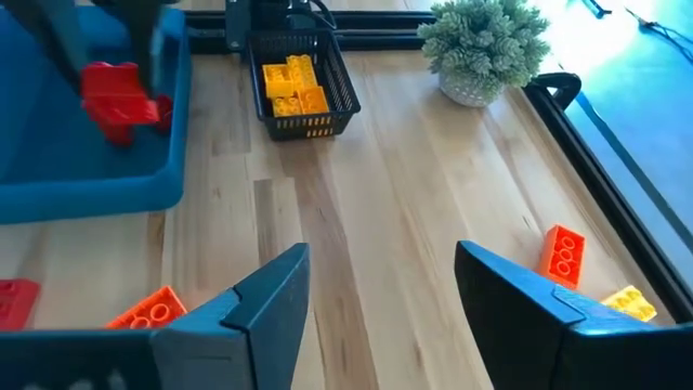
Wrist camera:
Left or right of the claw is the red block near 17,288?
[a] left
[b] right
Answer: a
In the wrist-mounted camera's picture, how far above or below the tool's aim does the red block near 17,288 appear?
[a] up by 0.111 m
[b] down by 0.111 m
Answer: b
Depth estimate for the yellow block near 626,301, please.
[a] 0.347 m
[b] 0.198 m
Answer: a
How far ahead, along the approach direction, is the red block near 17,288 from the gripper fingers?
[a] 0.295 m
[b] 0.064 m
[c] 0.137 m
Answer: c
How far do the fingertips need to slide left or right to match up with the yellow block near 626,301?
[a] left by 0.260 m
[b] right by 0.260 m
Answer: b
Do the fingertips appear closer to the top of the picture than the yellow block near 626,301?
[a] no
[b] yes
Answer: b
